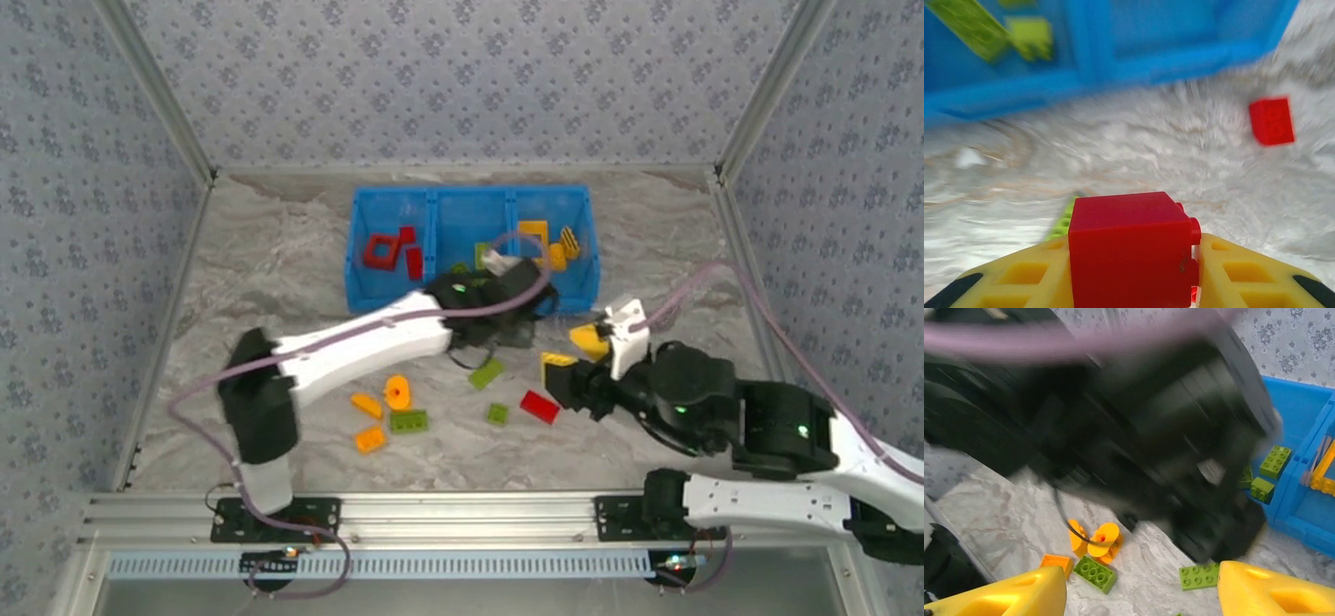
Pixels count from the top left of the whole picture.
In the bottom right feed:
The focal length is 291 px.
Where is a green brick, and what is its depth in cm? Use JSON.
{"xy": [1094, 573], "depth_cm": 45.4}
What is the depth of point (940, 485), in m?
0.725
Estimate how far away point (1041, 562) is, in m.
0.474
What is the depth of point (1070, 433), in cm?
13.3
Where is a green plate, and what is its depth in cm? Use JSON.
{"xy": [1199, 574], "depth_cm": 41.9}
